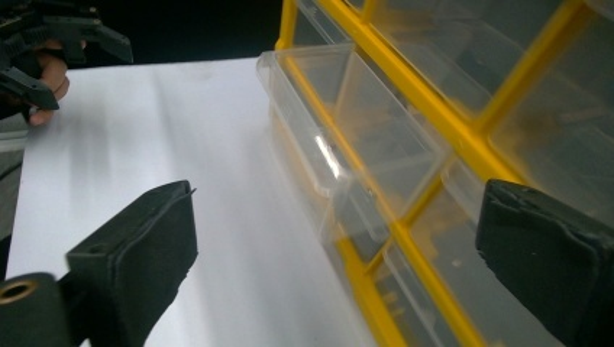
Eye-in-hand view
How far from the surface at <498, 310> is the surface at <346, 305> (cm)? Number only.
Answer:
16.1
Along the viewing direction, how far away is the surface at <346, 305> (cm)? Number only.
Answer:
31.2
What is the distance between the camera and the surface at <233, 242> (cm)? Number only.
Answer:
33.6
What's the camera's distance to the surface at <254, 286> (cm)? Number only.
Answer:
31.0
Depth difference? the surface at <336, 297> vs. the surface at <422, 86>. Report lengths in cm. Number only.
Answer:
12.1
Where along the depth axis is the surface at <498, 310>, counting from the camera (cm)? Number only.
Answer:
17.8
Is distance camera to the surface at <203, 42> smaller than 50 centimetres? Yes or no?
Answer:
no
